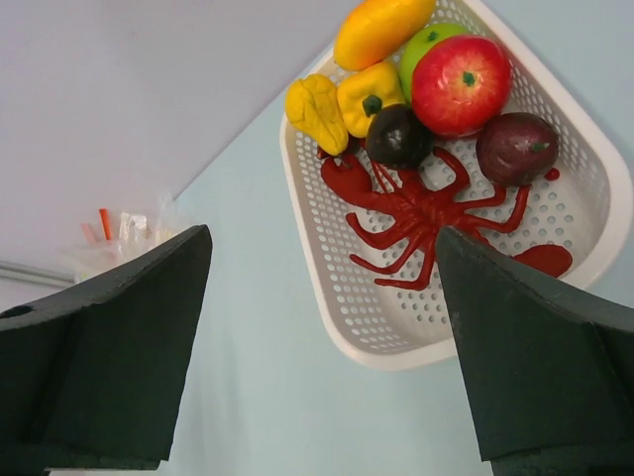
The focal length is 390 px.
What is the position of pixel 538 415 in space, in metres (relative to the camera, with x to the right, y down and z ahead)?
(0.047, 0.038, 0.083)

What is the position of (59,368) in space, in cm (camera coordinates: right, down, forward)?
(-5.0, 2.4, 7.3)

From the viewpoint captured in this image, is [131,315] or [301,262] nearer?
[131,315]

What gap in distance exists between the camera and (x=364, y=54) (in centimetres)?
39.8

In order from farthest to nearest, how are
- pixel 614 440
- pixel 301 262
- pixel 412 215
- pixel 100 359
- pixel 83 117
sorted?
pixel 83 117, pixel 301 262, pixel 412 215, pixel 100 359, pixel 614 440

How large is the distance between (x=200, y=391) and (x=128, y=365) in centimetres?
50.6

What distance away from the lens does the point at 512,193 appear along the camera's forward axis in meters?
0.325

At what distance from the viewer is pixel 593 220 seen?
27.3 centimetres

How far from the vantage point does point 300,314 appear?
46.3 cm

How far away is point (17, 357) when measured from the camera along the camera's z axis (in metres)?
0.064

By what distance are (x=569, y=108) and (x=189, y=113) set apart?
0.574 m

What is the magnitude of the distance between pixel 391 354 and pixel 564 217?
6.66 inches

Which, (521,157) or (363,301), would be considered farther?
(363,301)

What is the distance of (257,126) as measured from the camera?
0.667m

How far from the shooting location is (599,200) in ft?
0.804

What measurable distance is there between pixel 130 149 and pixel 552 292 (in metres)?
0.729

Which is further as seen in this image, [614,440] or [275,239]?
[275,239]

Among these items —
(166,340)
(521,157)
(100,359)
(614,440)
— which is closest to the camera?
(614,440)

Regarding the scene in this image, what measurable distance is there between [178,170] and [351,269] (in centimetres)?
50.2

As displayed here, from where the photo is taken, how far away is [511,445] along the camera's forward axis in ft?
0.316

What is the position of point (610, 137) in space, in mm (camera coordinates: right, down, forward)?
(221, -79, 293)

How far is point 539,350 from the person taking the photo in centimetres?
8.2

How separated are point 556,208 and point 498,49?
12.9 cm
